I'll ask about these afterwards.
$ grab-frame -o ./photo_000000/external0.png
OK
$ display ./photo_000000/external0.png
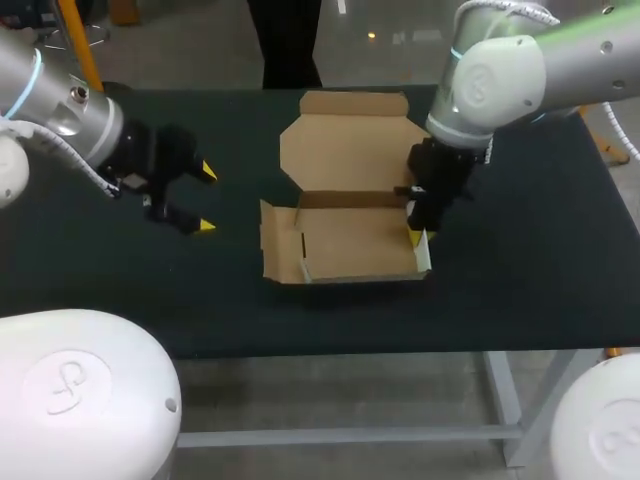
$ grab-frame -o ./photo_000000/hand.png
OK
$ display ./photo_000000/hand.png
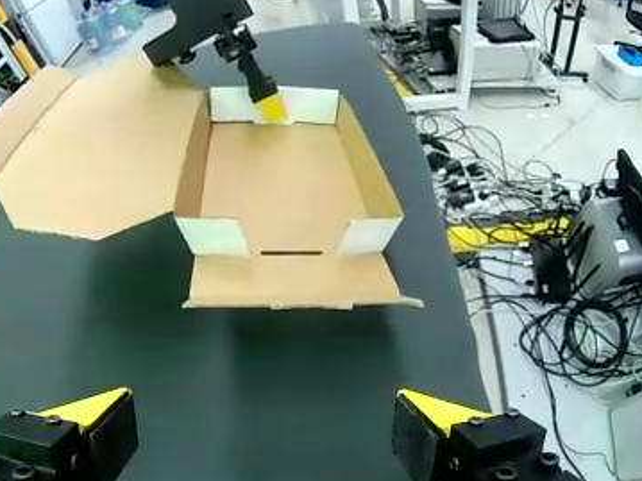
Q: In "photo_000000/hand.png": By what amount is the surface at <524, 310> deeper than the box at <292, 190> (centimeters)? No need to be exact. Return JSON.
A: {"answer_cm": 64}
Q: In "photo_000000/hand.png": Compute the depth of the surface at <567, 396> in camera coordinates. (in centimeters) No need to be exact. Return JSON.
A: {"answer_cm": 79}
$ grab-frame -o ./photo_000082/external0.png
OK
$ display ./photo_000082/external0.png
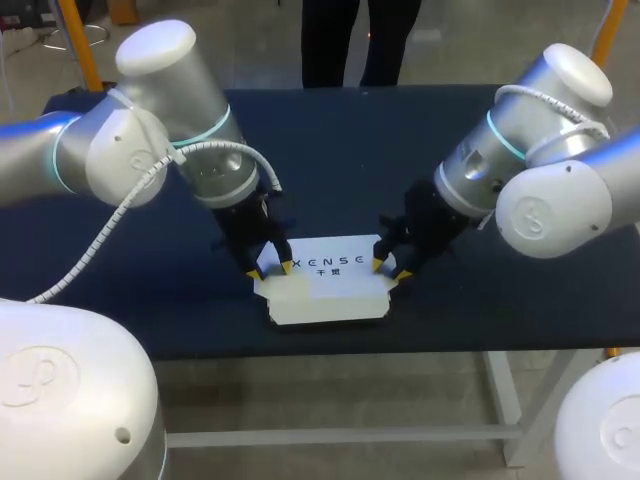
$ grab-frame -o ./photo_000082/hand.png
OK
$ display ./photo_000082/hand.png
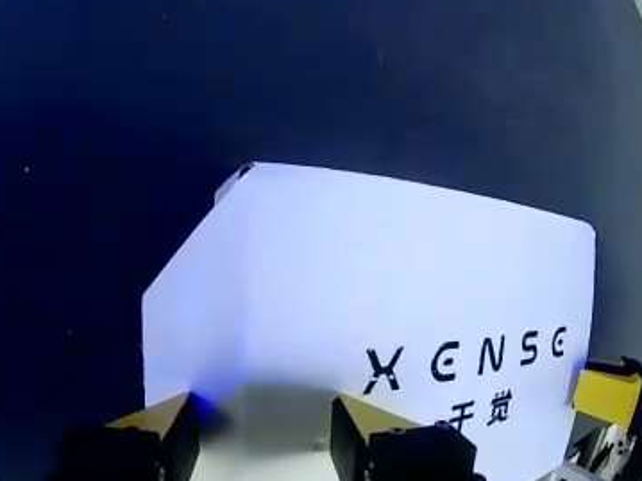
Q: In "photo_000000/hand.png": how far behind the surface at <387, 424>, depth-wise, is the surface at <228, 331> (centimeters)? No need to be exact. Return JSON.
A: {"answer_cm": 6}
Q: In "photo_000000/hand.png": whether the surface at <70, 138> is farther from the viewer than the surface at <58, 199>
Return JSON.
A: {"answer": true}
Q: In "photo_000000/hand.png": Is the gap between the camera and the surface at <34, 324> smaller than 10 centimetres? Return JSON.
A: {"answer": false}
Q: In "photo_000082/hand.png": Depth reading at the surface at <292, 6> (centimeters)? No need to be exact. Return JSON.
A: {"answer_cm": 14}
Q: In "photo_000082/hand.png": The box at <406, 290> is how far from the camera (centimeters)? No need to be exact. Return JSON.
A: {"answer_cm": 12}
